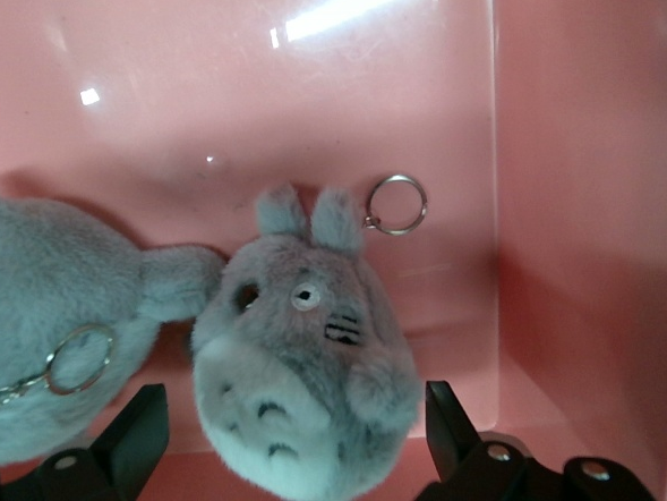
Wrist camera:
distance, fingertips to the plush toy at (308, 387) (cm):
3.4
